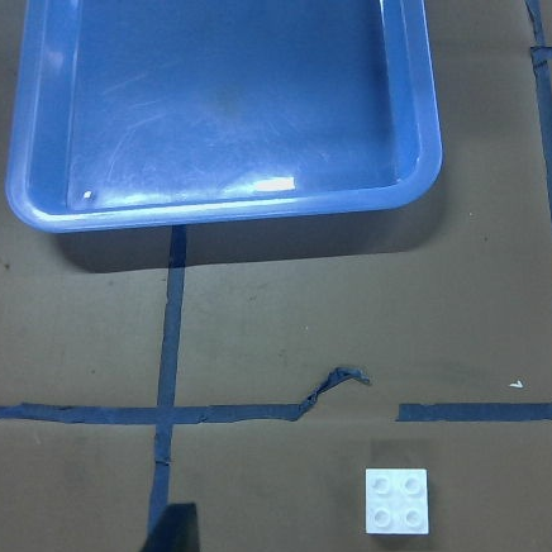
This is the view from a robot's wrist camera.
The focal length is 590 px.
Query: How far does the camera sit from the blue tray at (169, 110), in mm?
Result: It's roughly 398 mm from the lens.
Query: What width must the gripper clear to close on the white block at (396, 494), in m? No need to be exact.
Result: Best guess: 0.03 m.
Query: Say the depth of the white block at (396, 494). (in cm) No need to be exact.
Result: About 30 cm.
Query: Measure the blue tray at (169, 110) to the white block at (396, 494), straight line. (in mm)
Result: It comes to 286 mm.
